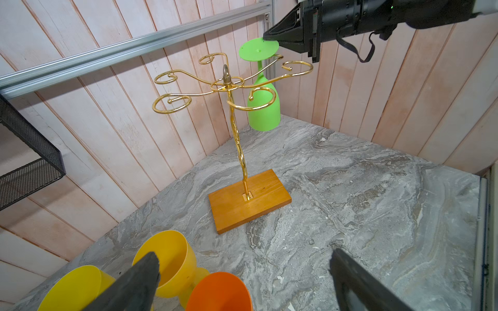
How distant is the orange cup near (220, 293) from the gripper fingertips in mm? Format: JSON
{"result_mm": 221}
